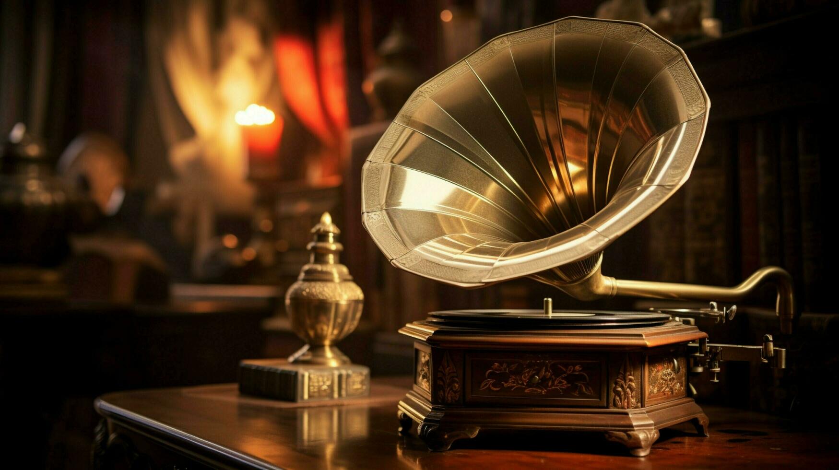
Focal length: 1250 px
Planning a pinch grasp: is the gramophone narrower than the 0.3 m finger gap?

nope

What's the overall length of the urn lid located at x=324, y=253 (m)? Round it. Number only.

0.1

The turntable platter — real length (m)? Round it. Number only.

0.3

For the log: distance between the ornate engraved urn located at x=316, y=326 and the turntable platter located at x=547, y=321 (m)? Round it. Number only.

0.5

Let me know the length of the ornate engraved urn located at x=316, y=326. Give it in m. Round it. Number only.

0.3

